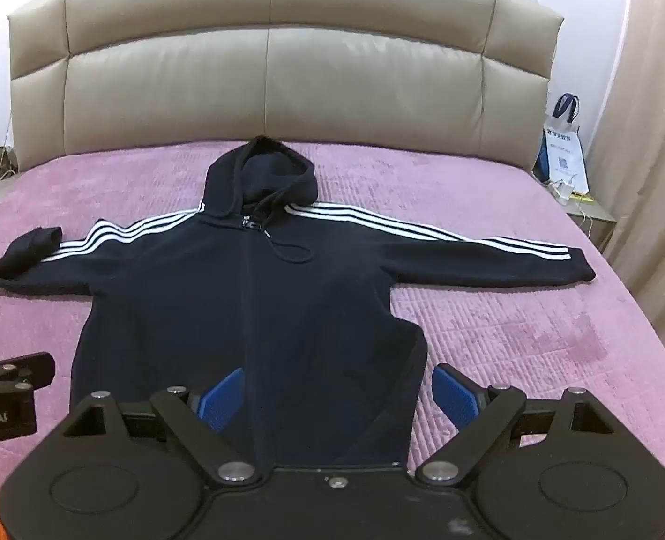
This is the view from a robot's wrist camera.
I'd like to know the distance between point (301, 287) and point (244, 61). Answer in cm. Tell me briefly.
Looks like 67.4 cm.
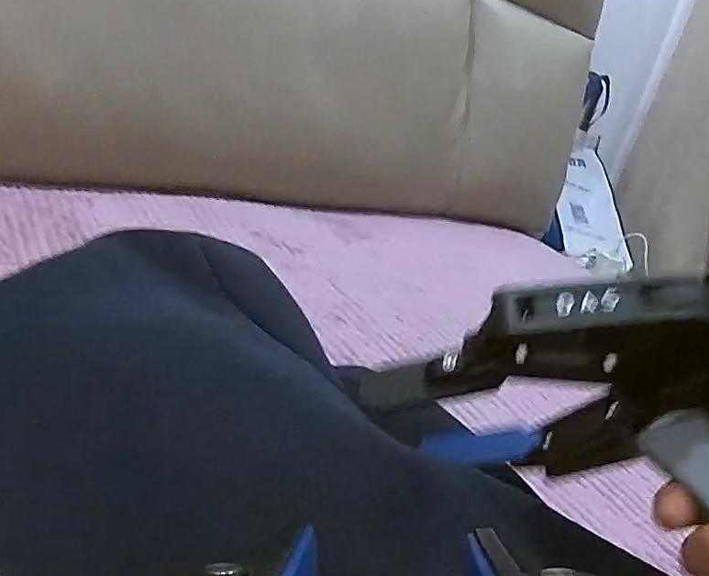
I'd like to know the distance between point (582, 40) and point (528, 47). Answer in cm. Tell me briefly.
Looks like 14.2 cm.
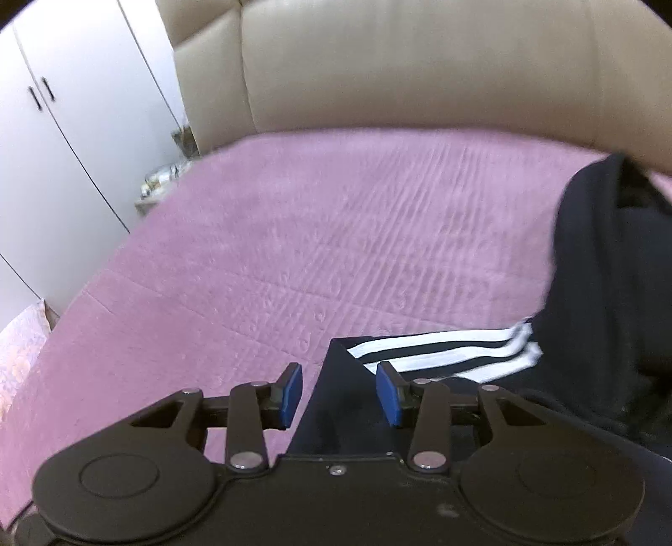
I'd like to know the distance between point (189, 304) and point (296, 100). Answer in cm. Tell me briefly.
Looks like 44.3 cm.
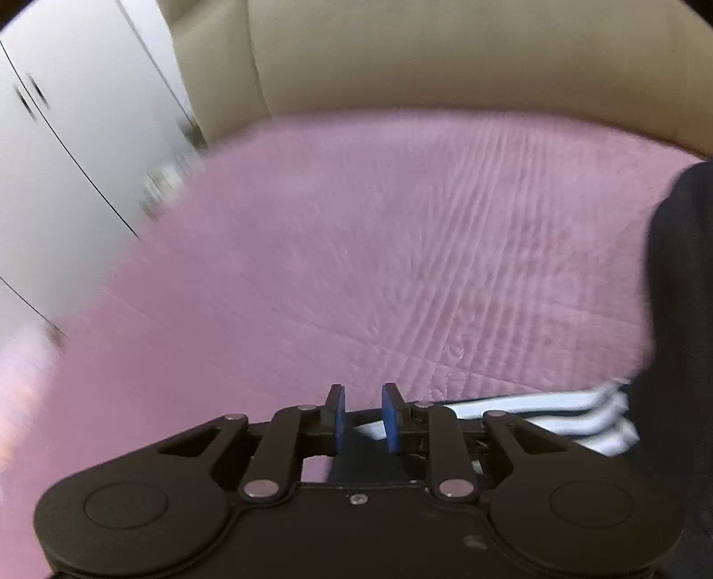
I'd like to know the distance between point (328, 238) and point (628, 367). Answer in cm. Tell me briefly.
Looks like 29.0 cm.
